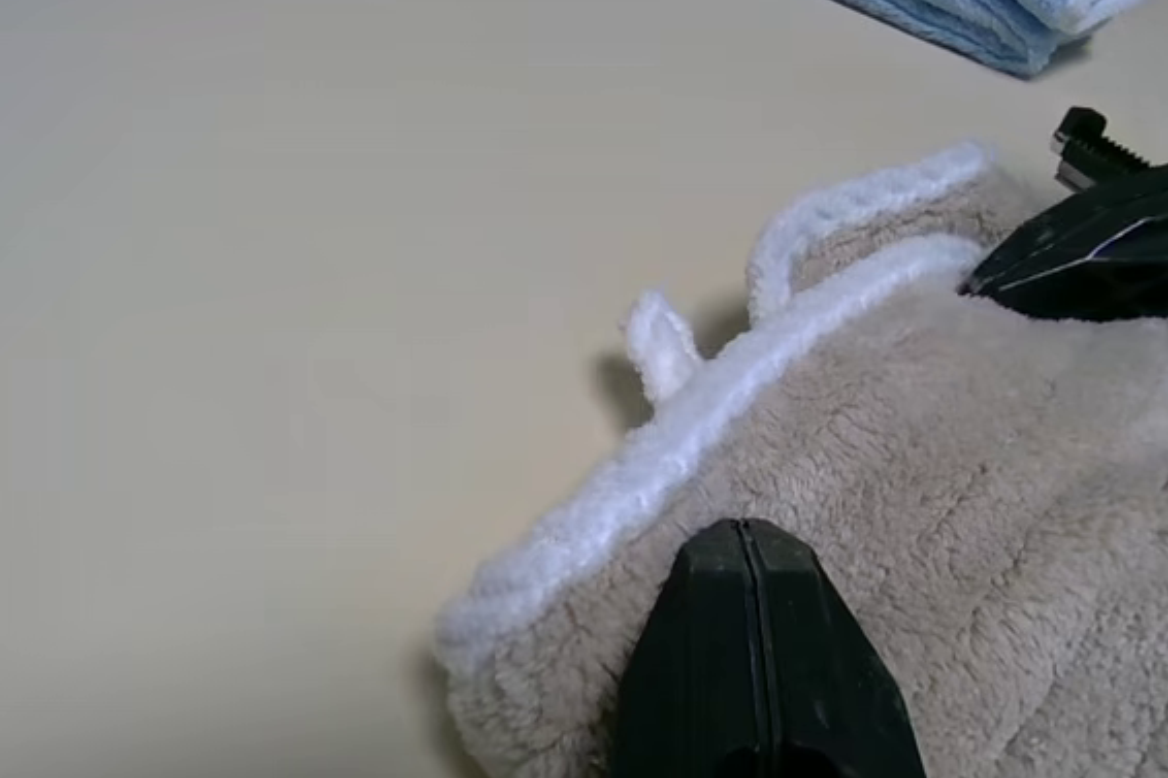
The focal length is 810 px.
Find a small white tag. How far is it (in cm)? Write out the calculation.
Location: (661, 345)
Endpoints: (641, 298), (679, 388)
Size in the image = √((679 − 641)² + (388 − 298)²) = 98 px
Physical size ≈ 2.1 cm
Distance = focal length × physical size ÷ size in the image = 810 × 2.1 ÷ 98 = 17.4 cm
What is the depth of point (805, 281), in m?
0.201
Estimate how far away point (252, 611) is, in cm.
12.4
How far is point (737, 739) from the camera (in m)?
0.102
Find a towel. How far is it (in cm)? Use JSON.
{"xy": [1074, 541], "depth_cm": 15.8}
